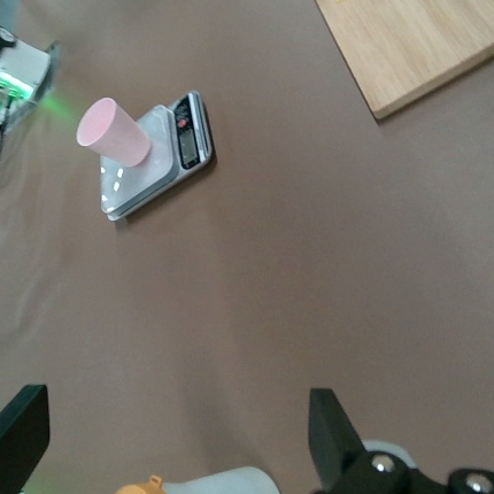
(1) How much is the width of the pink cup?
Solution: 2.5 inches
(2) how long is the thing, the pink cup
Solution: 4.0 inches
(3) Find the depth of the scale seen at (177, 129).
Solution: 26.0 inches
